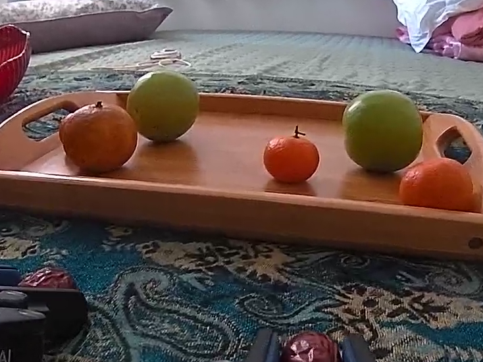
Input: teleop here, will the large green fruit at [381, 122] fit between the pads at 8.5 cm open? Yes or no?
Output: yes
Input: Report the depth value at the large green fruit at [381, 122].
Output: 32.0 cm
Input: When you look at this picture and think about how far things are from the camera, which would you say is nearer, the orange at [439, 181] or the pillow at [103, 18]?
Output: the orange
